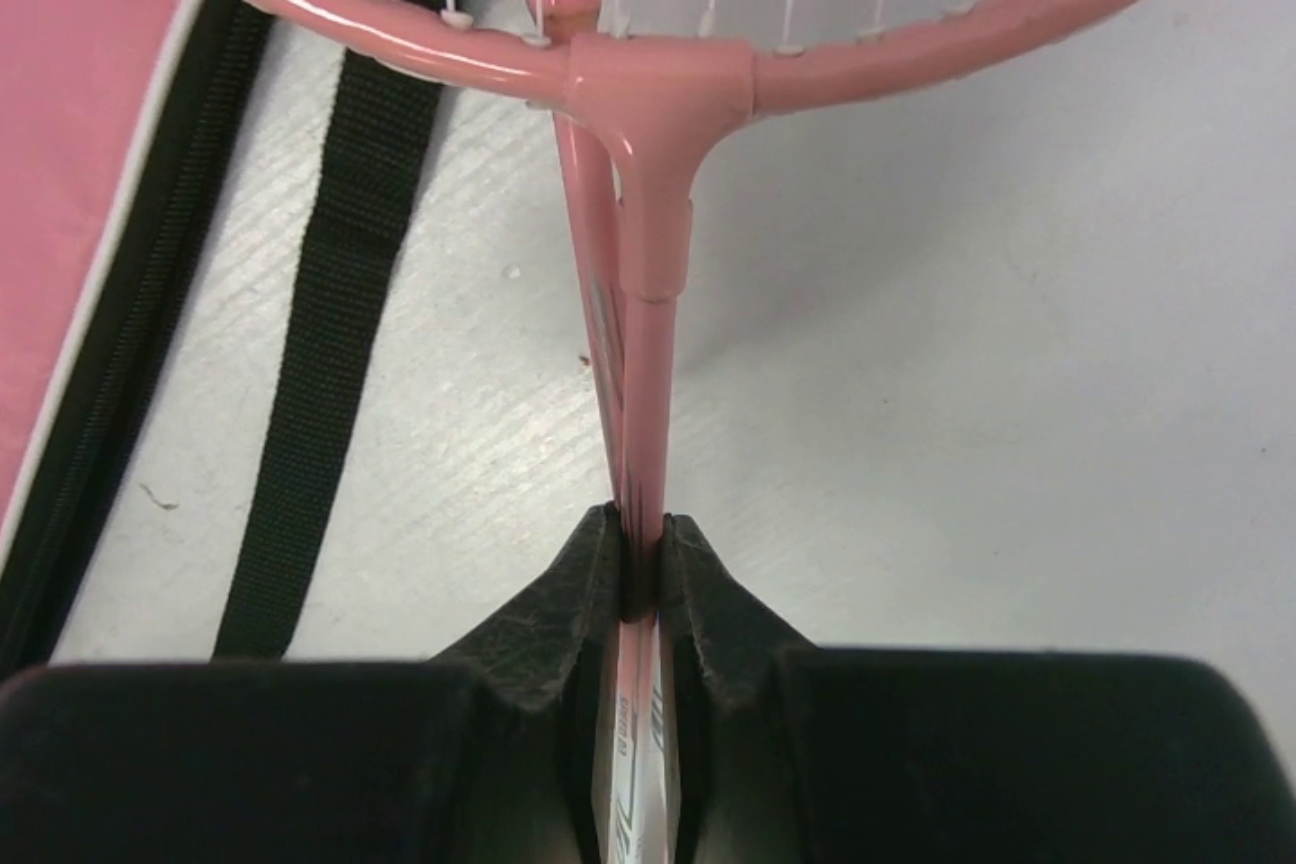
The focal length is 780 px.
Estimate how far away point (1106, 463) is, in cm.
19.4
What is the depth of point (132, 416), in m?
0.18
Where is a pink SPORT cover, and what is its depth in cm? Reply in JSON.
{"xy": [27, 76], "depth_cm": 14.6}
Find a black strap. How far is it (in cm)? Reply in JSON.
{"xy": [387, 103], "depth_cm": 14.8}
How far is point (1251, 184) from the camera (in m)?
0.16
